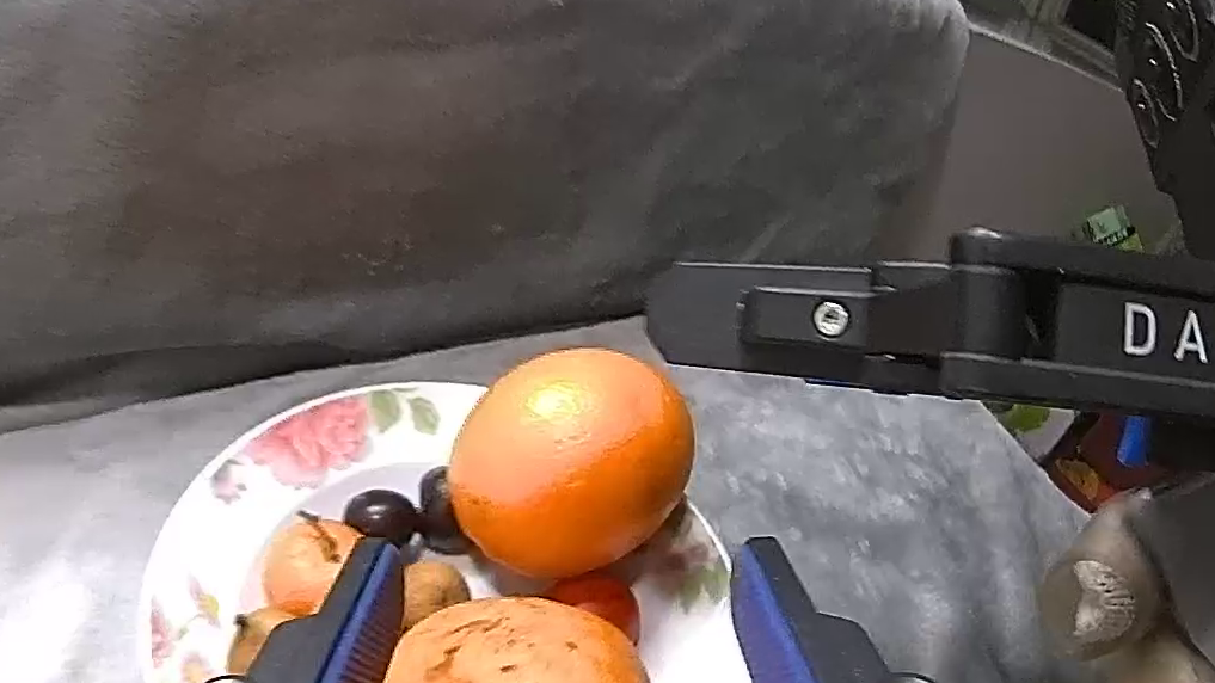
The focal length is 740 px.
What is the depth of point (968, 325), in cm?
8.0
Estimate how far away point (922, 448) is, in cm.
33.8
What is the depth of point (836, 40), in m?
0.318
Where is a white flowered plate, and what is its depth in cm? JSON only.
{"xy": [326, 451], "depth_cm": 24.1}
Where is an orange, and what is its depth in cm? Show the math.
Position in the image: (571, 462)
Edges: (494, 384), (648, 538)
Size in pixels = sqrt((648 - 494)**2 + (538 - 384)**2) = 218 px
Physical size ~ 6.3 cm
Depth = focal length * physical size / size in pixels = 740 * 6.3 / 218 = 21.4 cm
